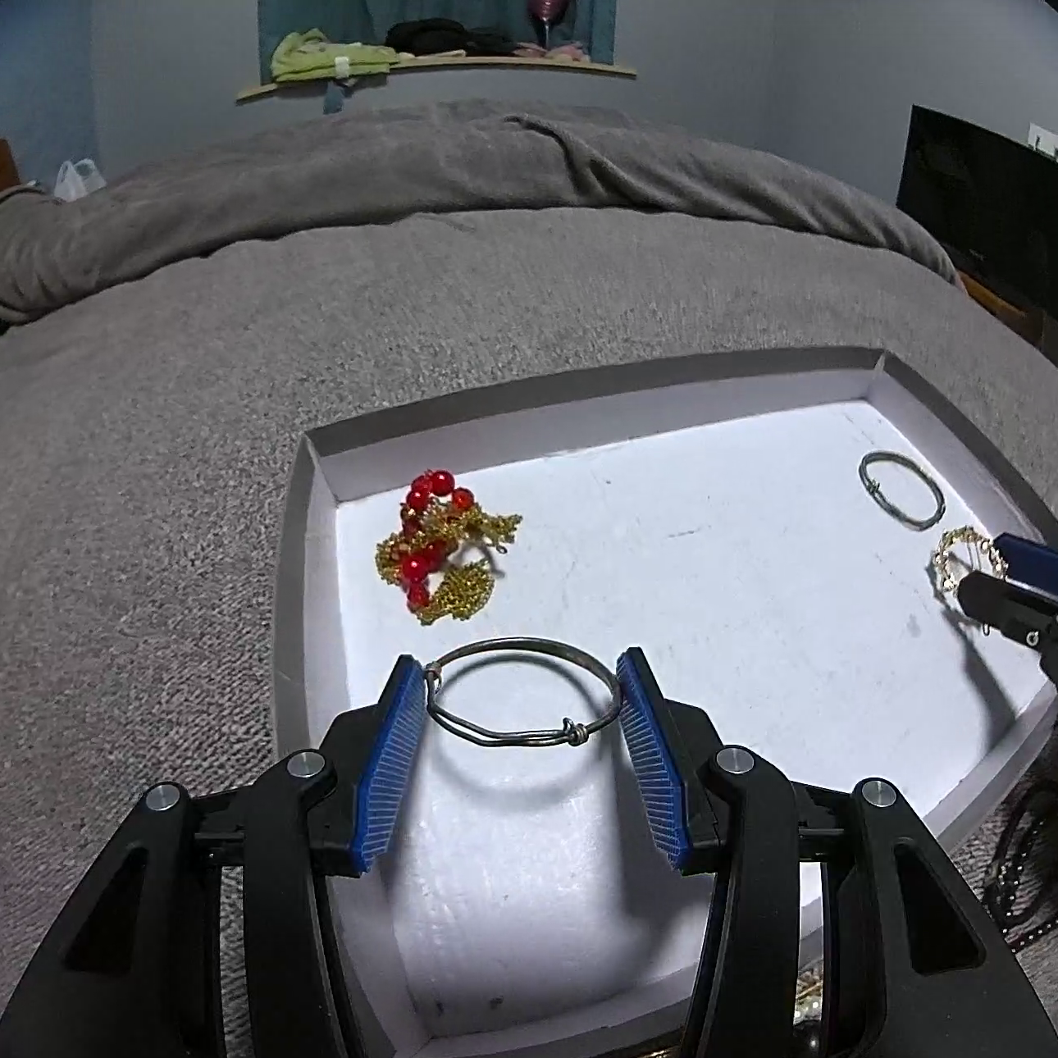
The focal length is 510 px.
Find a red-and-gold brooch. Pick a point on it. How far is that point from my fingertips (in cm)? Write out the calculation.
Where the fingertips would meet: pixel (521, 673), depth ~ 13.1 cm
Red-and-gold brooch: pixel (442, 516), depth ~ 16.5 cm
Ahead = object depth - fingertip depth = 16.5 - 13.1 = 3.4 cm
Right of the fingertips ~ -2.6 cm
Down from the fingertips ~ -4.3 cm
Straight-line distance = sqrt(ahead**2 + right**2 + down**2) = sqrt(3.4**2 + (-2.6)**2 + (-4.3)**2) = 6.1 cm
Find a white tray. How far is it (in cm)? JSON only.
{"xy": [697, 513], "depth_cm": 18.1}
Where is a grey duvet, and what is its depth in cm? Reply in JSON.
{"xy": [110, 479], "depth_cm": 19.9}
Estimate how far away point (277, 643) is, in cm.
10.9
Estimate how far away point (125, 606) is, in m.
0.151
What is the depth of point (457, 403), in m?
0.177
